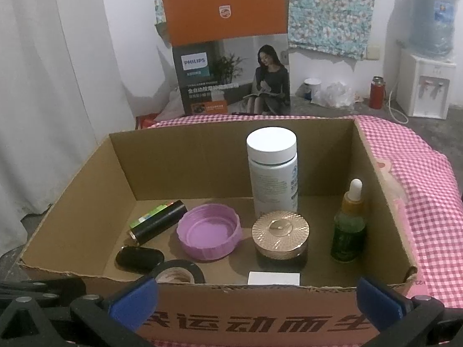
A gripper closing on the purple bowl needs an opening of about 3 inches.
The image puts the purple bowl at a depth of 14 inches.
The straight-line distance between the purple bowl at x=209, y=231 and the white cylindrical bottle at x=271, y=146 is 5 inches.
